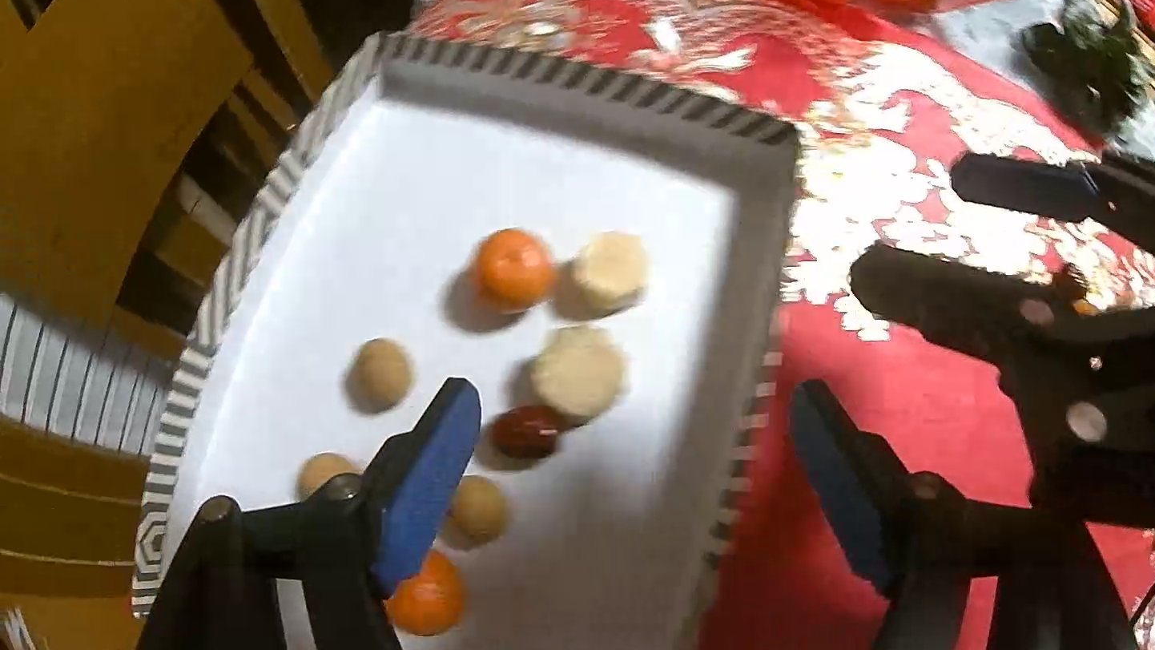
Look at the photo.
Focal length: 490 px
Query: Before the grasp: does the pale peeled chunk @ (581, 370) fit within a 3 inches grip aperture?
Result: Yes
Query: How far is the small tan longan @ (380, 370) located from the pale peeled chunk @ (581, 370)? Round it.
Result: 3 inches
